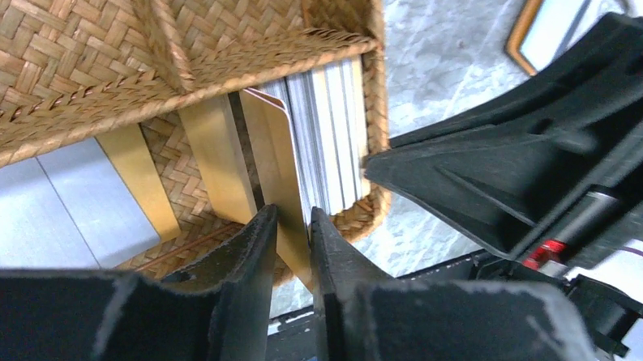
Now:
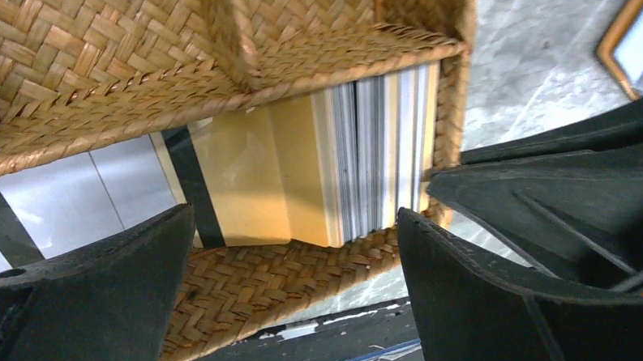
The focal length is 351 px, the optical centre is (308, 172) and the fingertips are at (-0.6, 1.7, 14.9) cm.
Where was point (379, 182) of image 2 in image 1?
[321, 171]
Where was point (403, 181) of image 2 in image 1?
[344, 169]
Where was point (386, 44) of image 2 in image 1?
[311, 45]
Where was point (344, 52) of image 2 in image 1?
[273, 55]
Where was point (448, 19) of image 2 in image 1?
[362, 20]
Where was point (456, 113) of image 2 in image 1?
[380, 103]
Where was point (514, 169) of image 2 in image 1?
[433, 147]
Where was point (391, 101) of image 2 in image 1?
[321, 96]
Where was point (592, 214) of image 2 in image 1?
[499, 180]
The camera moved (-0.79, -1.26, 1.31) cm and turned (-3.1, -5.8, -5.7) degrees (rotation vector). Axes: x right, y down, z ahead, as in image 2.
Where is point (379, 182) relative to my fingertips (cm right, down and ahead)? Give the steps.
Same point in image 1: (321, 171)
Lens distortion: small
With the camera's turn undone = (321, 171) rotated by (3.1, 5.8, 5.7) degrees = (358, 155)
Disparity in y = 155 - 182 = -27 px
Pixels from centre = 155 - 172 = -17 px
Depth = (focal length × move down - pixels from centre × move ahead) / disparity = (351 × (-1.26) - (-17) × 1.31) / (-27) = (-442.26 - (-22.27)) / (-27) = -419.99 / (-27) = 15.6 cm
Right of the camera = (x - centre x) × depth / focal length = (379 - 308) × 15.6 / 351 = 3.2 cm
Down from the camera = (y - centre y) × depth / focal length = (182 - 172) × 15.6 / 351 = 0.4 cm
Offset = (right, down, depth) - fingertips = (3.2, 0.4, 15.6) - (-0.6, 1.7, 14.9) = (3.8, -1.3, 0.7) cm
Would the fingertips close on that exact spot? maybe
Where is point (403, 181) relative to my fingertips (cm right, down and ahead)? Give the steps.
Same point in image 1: (344, 169)
Lens distortion: small
With the camera's turn undone = (344, 169) rotated by (3.1, 5.8, 5.7) degrees = (382, 155)
Disparity in y = 155 - 181 = -26 px
Pixels from centre = 155 - 172 = -17 px
Depth = (focal length × move down - pixels from centre × move ahead) / disparity = (351 × (-1.26) - (-17) × 1.31) / (-26) = (-442.26 - (-22.27)) / (-26) = -419.99 / (-26) = 16.2 cm
Right of the camera = (x - centre x) × depth / focal length = (403 - 308) × 16.2 / 351 = 4.4 cm
Down from the camera = (y - centre y) × depth / focal length = (181 - 172) × 16.2 / 351 = 0.4 cm
Offset = (right, down, depth) - fingertips = (4.4, 0.4, 16.2) - (-0.6, 1.7, 14.9) = (5.0, -1.3, 1.3) cm
Would the fingertips close on that exact spot? no
